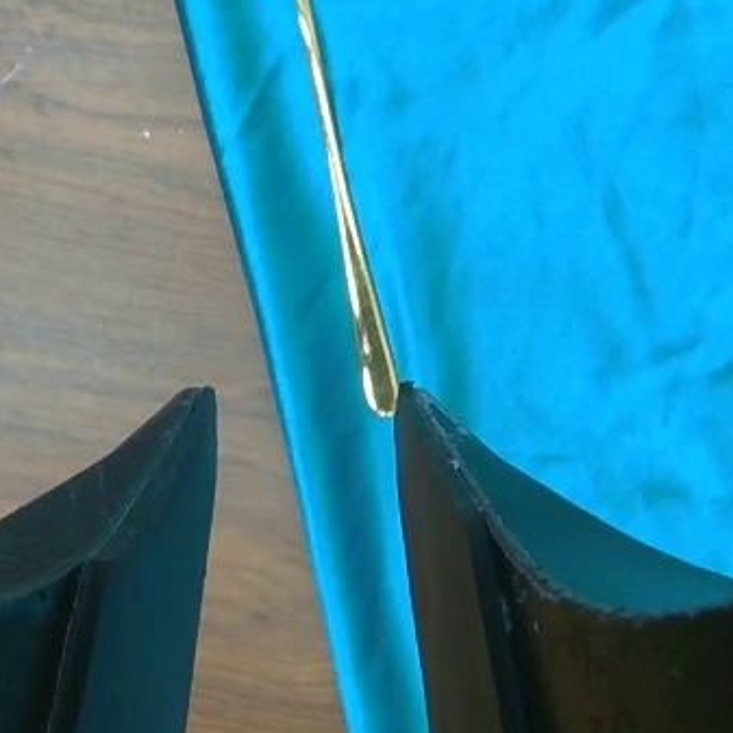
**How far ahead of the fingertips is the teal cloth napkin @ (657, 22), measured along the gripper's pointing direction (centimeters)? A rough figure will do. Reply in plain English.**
Along where the gripper points, the separation between its tips and the teal cloth napkin @ (657, 22) is 17 centimeters.

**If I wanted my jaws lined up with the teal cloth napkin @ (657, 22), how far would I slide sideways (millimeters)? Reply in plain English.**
The side offset from the fingertips to the teal cloth napkin @ (657, 22) works out to 114 millimeters right.

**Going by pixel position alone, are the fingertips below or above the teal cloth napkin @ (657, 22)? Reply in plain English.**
In the picture, the fingertips are below the teal cloth napkin @ (657, 22).

